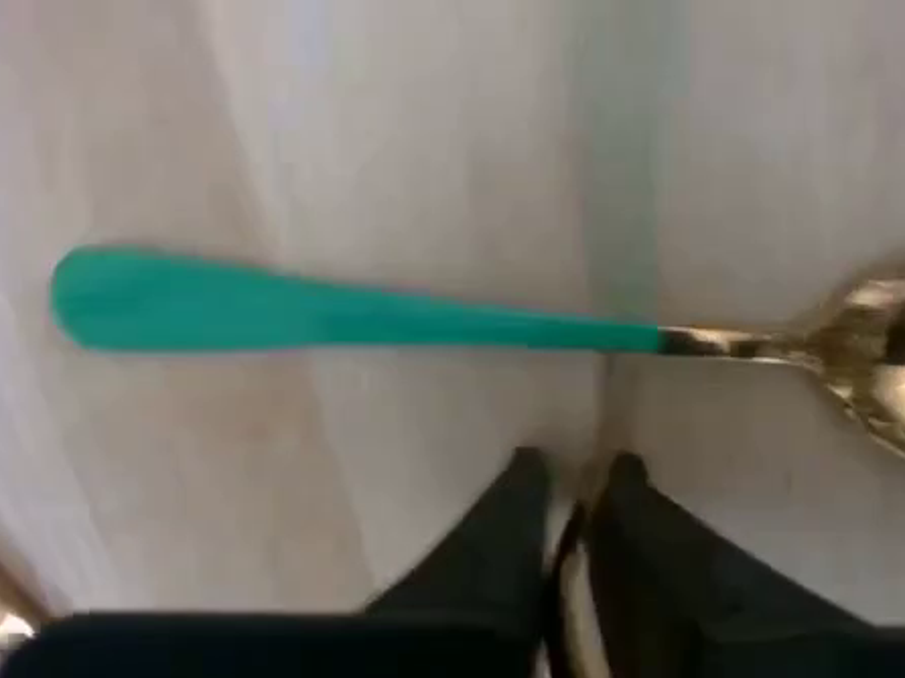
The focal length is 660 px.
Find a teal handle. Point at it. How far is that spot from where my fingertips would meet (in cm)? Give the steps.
Where the fingertips would meet: at (560, 481), depth ≈ 10.9 cm
Teal handle: at (141, 301), depth ≈ 10.3 cm
Forward = object depth - fingertip depth = 10.3 - 10.9 = -0.6 cm
Right of the fingertips ≈ -6.7 cm
Down from the fingertips ≈ -2.9 cm
Distance = √(forward² + right² + down²) = √((-0.6)² + (-6.7)² + (-2.9)²) = 7.3 cm
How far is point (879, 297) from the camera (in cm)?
8.9
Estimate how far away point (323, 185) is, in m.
0.097
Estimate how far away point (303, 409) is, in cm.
10.5
